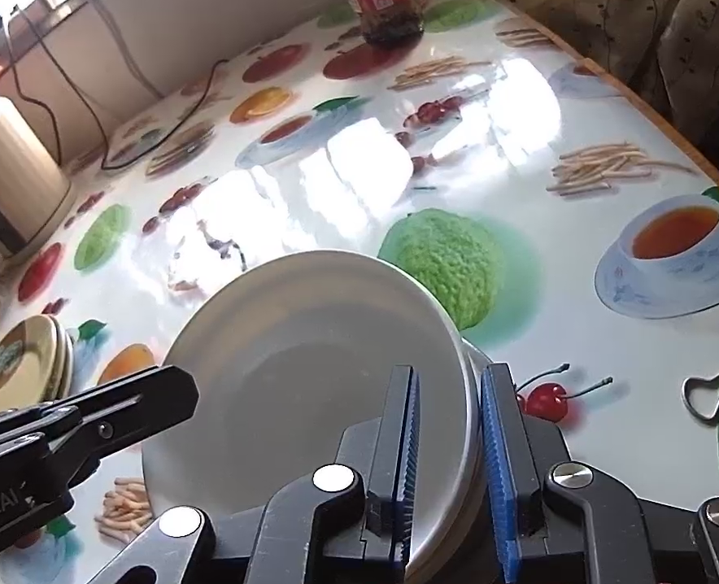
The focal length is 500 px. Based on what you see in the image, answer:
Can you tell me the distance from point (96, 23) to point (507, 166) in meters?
0.675

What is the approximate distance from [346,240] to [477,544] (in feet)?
0.680

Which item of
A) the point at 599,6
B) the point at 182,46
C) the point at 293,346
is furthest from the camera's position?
the point at 182,46

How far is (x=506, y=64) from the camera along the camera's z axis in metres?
0.355

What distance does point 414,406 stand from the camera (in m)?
0.101

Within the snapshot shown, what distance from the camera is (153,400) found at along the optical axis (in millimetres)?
145

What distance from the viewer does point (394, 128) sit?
36.4cm

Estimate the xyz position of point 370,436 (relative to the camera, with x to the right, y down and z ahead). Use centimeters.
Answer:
(0.2, 2.8, 9.5)

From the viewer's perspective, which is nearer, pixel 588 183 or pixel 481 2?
pixel 588 183

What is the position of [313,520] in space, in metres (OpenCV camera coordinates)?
(-0.008, 0.035, 0.071)

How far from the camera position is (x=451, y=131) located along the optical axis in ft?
1.089

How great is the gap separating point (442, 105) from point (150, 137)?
1.386 ft

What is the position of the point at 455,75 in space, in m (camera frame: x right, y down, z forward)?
(0.076, -0.178, 0.378)

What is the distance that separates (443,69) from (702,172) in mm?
243

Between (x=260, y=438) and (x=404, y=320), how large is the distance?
67 millimetres

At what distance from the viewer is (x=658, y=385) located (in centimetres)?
17.5

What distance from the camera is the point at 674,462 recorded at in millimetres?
154

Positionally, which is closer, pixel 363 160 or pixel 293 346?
pixel 293 346

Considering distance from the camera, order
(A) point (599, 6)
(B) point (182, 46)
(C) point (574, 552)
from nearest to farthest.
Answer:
(C) point (574, 552)
(A) point (599, 6)
(B) point (182, 46)

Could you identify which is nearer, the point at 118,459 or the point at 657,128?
the point at 657,128

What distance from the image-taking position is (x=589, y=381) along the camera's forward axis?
191 millimetres

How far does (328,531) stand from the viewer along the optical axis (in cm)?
7.2

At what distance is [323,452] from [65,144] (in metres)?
0.794
